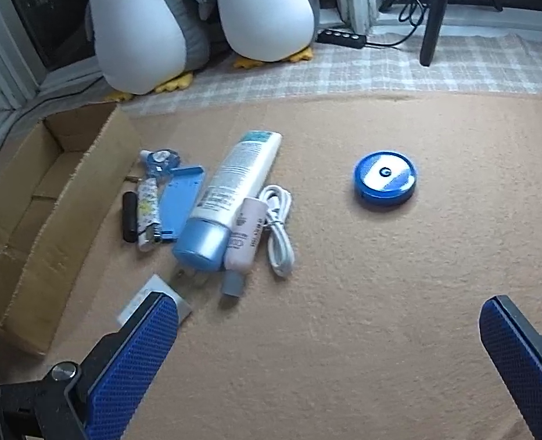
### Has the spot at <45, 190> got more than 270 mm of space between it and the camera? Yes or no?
Yes.

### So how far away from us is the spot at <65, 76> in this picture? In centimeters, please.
62.2 cm.

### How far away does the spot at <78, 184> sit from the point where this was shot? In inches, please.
11.6 in.

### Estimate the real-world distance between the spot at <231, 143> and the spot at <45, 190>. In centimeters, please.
25.8 cm.

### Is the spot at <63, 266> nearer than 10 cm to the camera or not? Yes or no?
No.

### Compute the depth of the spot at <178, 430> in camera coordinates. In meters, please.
0.207 m.

